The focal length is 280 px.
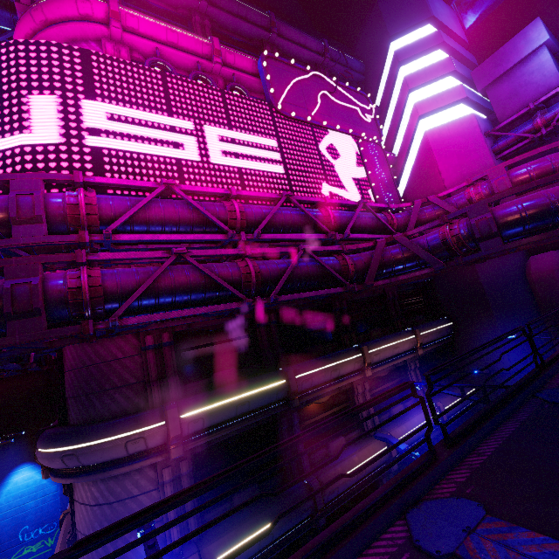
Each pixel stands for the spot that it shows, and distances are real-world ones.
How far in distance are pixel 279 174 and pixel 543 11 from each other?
28182mm

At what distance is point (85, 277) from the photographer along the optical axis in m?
7.46

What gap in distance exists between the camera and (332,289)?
11.9m

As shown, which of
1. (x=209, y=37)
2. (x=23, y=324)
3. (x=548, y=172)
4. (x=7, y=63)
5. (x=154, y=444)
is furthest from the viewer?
(x=209, y=37)

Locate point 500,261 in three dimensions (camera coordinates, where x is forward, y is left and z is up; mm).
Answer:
(18672, -14792, 1196)

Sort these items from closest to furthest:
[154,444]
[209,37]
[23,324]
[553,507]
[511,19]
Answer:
[553,507]
[23,324]
[154,444]
[209,37]
[511,19]

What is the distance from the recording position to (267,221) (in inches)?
447

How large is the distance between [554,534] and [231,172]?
45.2 feet

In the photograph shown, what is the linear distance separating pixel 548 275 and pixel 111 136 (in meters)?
21.3

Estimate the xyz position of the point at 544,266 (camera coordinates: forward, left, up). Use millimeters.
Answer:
(14664, -13908, 664)

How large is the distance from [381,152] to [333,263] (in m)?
12.8

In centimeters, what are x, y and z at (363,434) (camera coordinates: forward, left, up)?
(395, -119, -219)

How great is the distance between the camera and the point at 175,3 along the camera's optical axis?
16.7 metres

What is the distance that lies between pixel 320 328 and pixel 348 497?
12.3 metres

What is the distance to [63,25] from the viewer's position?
1269 centimetres

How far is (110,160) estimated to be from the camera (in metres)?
10.4

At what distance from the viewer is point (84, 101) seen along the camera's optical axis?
10.6m

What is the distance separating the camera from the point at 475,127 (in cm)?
2006

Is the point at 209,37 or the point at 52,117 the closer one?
the point at 52,117

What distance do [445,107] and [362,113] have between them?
640 cm

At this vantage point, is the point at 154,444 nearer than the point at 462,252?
Yes

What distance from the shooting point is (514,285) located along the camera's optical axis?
18.3 meters

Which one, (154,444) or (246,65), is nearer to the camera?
(154,444)
